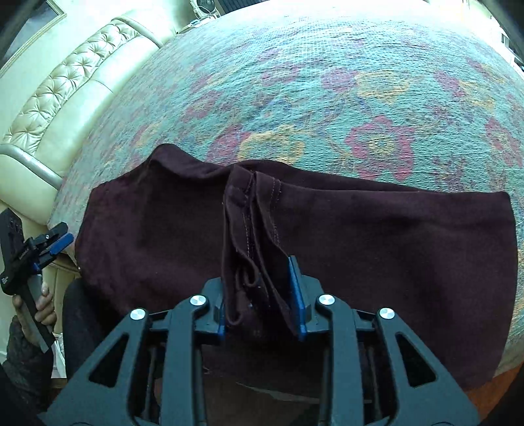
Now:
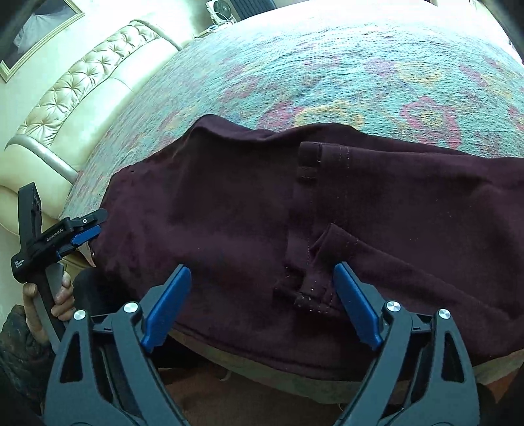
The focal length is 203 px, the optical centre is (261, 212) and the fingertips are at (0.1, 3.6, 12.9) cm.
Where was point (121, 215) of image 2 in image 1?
[98, 234]
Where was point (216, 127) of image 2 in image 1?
[170, 159]
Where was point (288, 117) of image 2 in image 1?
[234, 145]
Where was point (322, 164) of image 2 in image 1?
[243, 208]
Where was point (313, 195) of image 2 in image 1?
[236, 235]
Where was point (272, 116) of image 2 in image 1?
[222, 142]
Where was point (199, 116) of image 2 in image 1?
[162, 137]
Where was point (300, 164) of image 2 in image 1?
[228, 204]
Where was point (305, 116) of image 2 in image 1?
[249, 145]
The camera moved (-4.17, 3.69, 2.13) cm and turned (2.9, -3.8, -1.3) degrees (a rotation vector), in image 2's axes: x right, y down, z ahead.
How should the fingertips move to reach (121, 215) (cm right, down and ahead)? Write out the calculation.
Same point in image 1: (98, 234)
Lens distortion: too large to triangulate
Depth by eye ≈ 22.7 cm
Right of the camera ≈ -19.0 cm
Down from the camera ≈ 0.5 cm
Offset = (right, down, depth) − fingertips = (-19.0, 0.5, 22.7) − (0.1, 3.6, 12.9) = (-19.1, -3.1, 9.8) cm
Between the fingers? no
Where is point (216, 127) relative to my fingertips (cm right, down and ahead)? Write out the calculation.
Same point in image 1: (170, 159)
Lens distortion: noticeable, but triangulation still works here
With the camera's turn undone = (170, 159) rotated by (-2.9, 3.8, 1.3) degrees = (188, 169)
Shift in y = 169 − 127 = 42 px
Pixels from centre = 169 − 212 = -43 px
Depth = (focal length × move down − pixels from centre × move ahead) / shift = (203 × 3.69 − (-43) × 2.13) / 42 = (749.07 − (-91.59)) / 42 = 840.66 / 42 = 20.0 cm
Right of the camera ≈ -4.8 cm
Down from the camera ≈ -9.1 cm
Offset = (right, down, depth) − fingertips = (-4.8, -9.1, 20.0) − (0.1, 3.6, 12.9) = (-4.9, -12.7, 7.1) cm
Between the fingers? no
